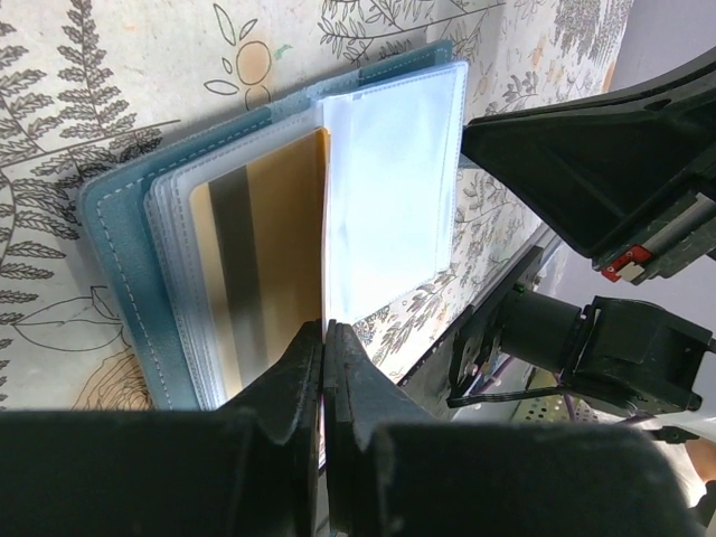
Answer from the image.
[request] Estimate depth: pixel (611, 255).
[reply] Pixel (611, 255) appears at a camera distance of 20.8 cm.
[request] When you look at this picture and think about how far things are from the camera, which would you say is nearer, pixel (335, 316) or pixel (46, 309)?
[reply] Between pixel (335, 316) and pixel (46, 309), the one closer to the camera is pixel (46, 309).
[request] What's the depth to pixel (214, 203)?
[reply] Pixel (214, 203) is at a depth of 11.2 cm.
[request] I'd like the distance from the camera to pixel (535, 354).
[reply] Relative to the camera, pixel (535, 354) sits at a depth of 41.9 cm.
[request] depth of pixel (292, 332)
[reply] Pixel (292, 332) lies at roughly 15.3 cm from the camera.
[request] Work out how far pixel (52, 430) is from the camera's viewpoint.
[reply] Pixel (52, 430) lies at roughly 3.1 cm from the camera.
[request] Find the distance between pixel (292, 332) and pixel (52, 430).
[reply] The vector from pixel (292, 332) to pixel (52, 430) has a length of 12.3 cm.
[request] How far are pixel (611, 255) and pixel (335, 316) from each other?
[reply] The 3D distance between pixel (611, 255) and pixel (335, 316) comes to 12.0 cm.
